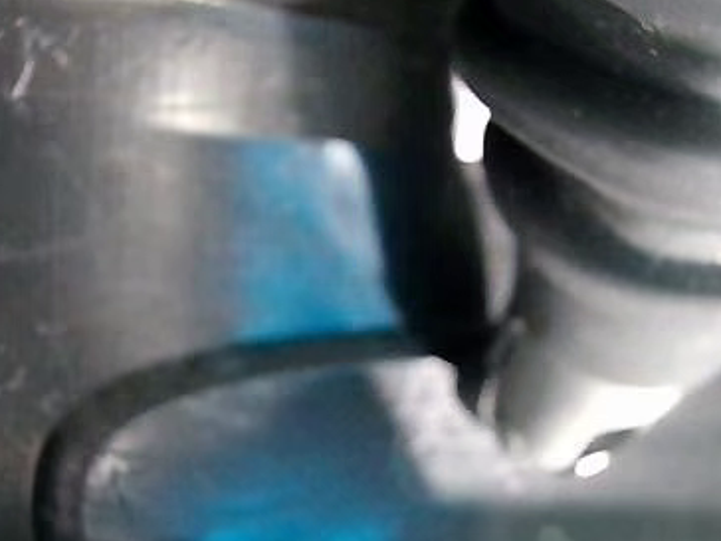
Question: Which is closer to where the photo was taken from, point (605, 199) or point (145, 280)? Tell me briefly.
Answer: Point (605, 199) is closer to the camera.

Question: Tell me how far into the scene point (296, 272) sits, measured from the camera. Give it in mm. Tell me briefly.
Answer: 95 millimetres or so.

Question: How far is point (6, 357) away from point (296, 272)? Give it in mm. Tell me briefly.
Answer: Roughly 44 millimetres.

Question: Could you estimate how far point (139, 250) is from the camera? Give it in mm. Tell me briefly.
Answer: About 88 millimetres from the camera.

Question: depth of point (6, 357)
Give it in mm. Tell me briefly.
Answer: Its depth is about 83 millimetres.

